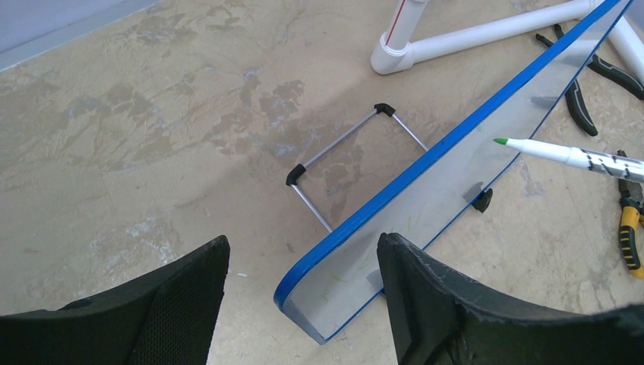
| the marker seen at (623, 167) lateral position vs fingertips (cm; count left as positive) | -15 |
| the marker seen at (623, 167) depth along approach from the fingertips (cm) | 3 |
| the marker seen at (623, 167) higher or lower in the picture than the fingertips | higher |
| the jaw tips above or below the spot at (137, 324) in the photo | above |
